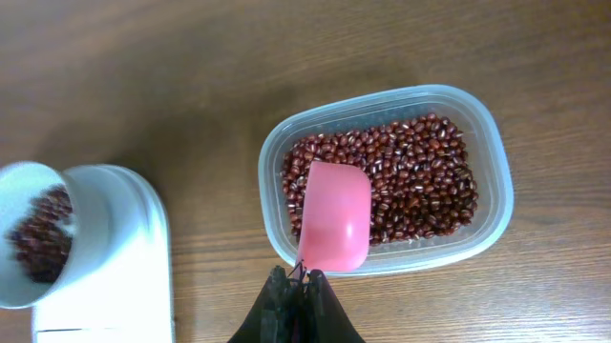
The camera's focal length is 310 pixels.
Find the depth of the spot at (171, 318). (Unit: inches) A rough figure will do.
12
Find the depth of the spot at (58, 151). (Unit: inches) A rough figure will do.
15
Find the depth of the spot at (225, 69). (Unit: inches) A rough figure will do.
13
Find the depth of the spot at (260, 206). (Unit: inches) A rough figure will do.
12
Find the depth of the spot at (237, 207). (Unit: inches) A rough figure will do.
12
Find the depth of the spot at (187, 95). (Unit: inches) A rough figure will do.
13
